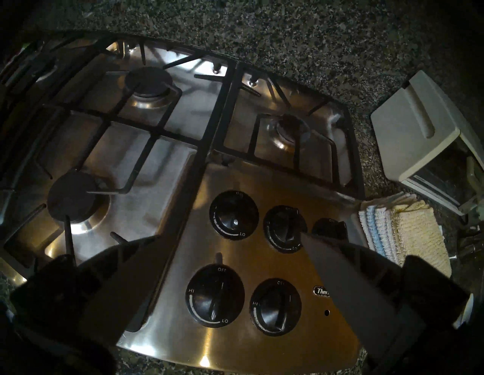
Prompt: Along the viewing direction, how far away is the black stove knob at pixel (234, 212)? Tell me briefly.
Response: 9.3 in or so.

Prompt: How wide is the black stove knob at pixel (234, 212), so I know how far to open the claw? Tell me briefly.
Response: Somewhere near 2.6 in.

